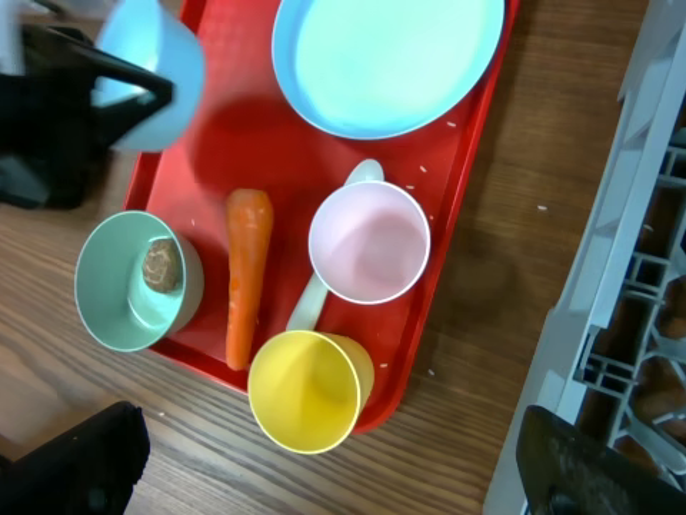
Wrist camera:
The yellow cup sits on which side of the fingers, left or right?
left
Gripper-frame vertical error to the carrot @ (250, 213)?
down: 5.0 cm
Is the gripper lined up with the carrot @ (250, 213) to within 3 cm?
no
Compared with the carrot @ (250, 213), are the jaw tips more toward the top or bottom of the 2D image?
bottom
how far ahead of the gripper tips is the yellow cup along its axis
21.6 cm
